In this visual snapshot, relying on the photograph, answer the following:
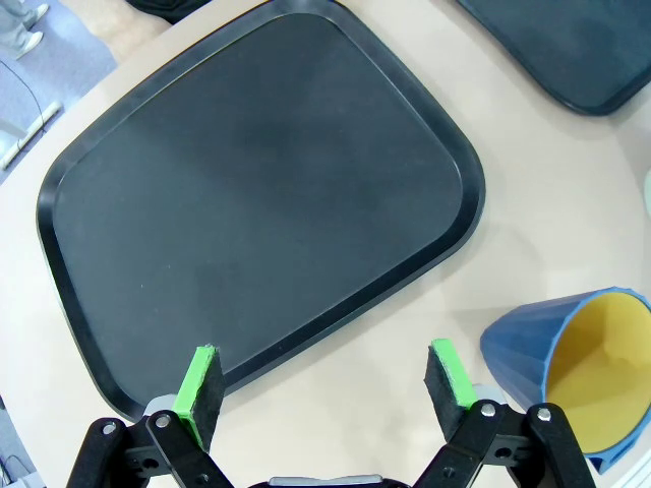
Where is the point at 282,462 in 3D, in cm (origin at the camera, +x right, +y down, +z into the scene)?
(-3.1, 15.6, 24.0)

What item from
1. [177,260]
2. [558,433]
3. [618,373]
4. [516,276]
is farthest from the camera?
[177,260]

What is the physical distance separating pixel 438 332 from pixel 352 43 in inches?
9.37

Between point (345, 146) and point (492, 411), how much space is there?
0.213 m

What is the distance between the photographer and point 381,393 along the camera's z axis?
0.787 feet

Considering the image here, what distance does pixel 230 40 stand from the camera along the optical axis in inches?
11.22

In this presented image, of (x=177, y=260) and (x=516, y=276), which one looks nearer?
(x=516, y=276)

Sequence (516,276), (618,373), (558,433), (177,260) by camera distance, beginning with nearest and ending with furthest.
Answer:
1. (558,433)
2. (618,373)
3. (516,276)
4. (177,260)

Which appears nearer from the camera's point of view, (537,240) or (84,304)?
(537,240)

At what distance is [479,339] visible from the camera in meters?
0.237

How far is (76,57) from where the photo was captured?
1376 mm

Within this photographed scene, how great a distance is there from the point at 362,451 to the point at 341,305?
109 millimetres

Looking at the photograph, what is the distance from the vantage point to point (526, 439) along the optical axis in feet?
0.270

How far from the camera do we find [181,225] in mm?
267

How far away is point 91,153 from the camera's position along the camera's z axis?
28.9cm

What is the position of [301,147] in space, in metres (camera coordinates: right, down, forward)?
(-0.017, -0.076, 0.265)

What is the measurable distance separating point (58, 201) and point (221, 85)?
192mm

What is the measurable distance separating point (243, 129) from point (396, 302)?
17.3 centimetres

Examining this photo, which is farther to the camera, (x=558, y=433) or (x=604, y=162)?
(x=604, y=162)

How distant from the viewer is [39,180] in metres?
0.300

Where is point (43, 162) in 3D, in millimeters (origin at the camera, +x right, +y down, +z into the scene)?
(-299, -94, 303)

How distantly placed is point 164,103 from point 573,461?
0.350m

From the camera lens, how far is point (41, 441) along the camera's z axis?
26.4cm
